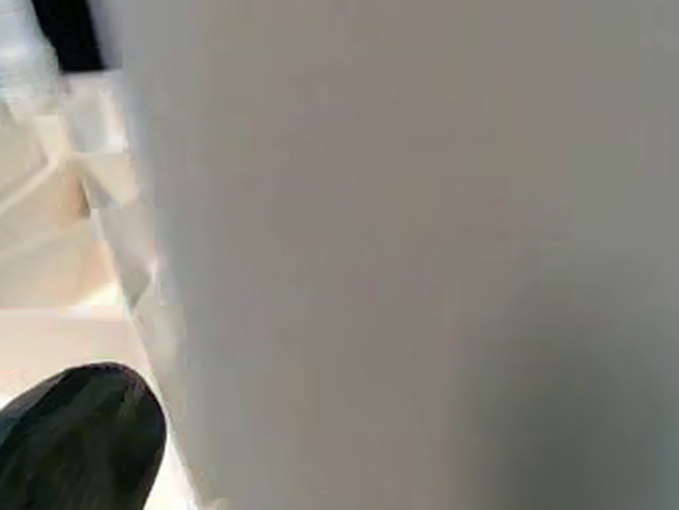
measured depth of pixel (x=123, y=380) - 9.1 centimetres.
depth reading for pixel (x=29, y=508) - 6.7 centimetres.
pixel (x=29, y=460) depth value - 6.9 centimetres.
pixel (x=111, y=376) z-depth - 9.0 centimetres.
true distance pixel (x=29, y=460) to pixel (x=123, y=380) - 2.2 centimetres.
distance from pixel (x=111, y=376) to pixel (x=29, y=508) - 2.4 centimetres.
